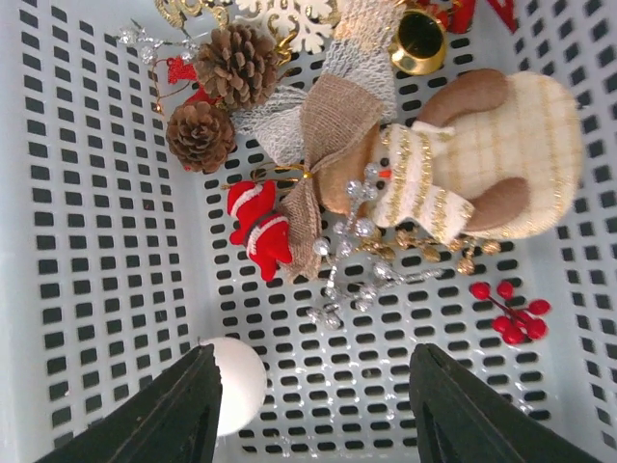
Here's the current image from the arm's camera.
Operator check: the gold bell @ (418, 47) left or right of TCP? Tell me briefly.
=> Right, judging by the image.
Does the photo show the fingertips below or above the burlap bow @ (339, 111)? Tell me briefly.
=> The fingertips appear below the burlap bow @ (339, 111) in the photo.
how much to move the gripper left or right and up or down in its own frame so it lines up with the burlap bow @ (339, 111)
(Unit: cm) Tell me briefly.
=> Move 1.3 centimetres right and 4.3 centimetres up.
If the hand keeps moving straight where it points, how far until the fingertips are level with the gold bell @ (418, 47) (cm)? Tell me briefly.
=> 15.0 centimetres more.
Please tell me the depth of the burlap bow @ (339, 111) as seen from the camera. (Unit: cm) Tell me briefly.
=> Its depth is about 19.3 centimetres.
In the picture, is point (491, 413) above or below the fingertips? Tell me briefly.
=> Point (491, 413) appears below the fingertips in the picture.
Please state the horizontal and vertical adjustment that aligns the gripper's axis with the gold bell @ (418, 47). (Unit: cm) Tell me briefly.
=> Move 5.5 centimetres right and 7.3 centimetres up.
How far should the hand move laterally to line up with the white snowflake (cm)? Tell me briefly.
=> It's 0.6 centimetres left.
